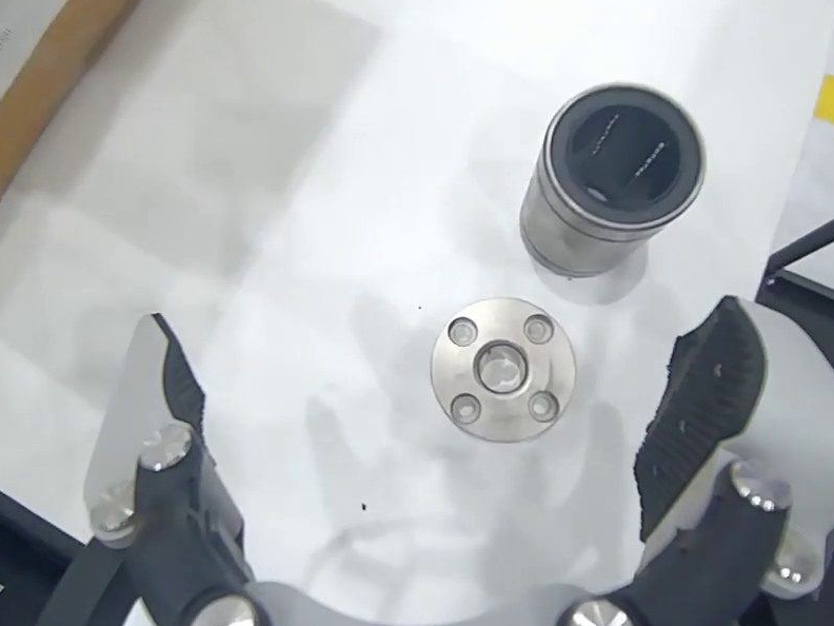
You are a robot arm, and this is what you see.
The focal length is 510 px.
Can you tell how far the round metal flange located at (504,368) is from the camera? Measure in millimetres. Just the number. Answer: 212
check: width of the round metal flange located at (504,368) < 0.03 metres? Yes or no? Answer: no
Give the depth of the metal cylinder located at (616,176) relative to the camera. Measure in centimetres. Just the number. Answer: 18.5
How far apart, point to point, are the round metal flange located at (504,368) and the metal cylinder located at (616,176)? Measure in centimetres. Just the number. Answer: 8.9
